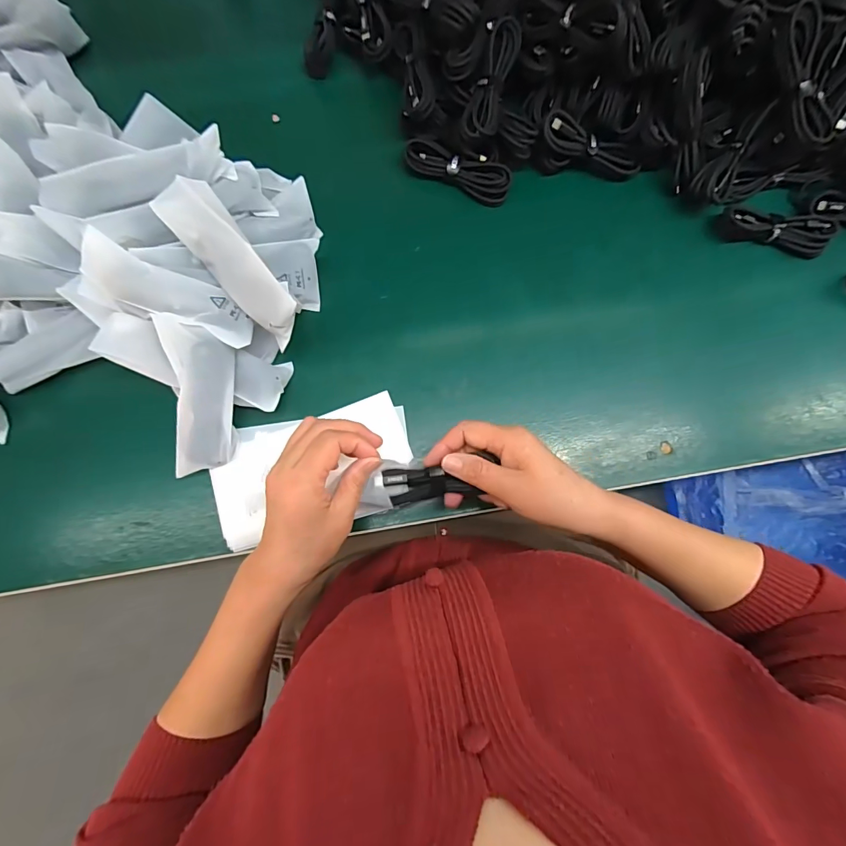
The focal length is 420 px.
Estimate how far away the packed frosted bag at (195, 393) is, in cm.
35.4
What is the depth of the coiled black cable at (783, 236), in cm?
41.5
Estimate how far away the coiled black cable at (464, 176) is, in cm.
41.5
